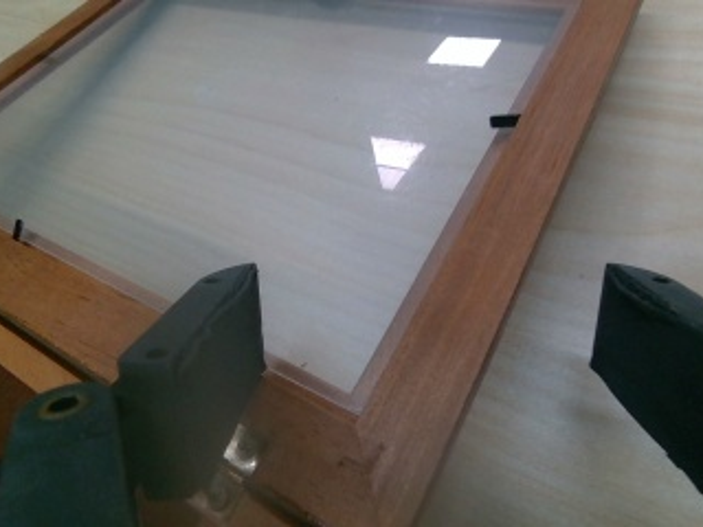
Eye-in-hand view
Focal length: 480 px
point column 603, row 400 z distance from camera - 0.12 m
point column 163, row 152 z distance from camera - 0.22 m
deeper of point column 80, row 91 and point column 537, row 321 - point column 80, row 91
closer one (point column 42, row 383, point column 341, row 295) - point column 42, row 383
point column 36, row 310 depth - 0.12 m
Euclidean distance point column 341, row 295 to point column 80, row 91 - 0.21 m
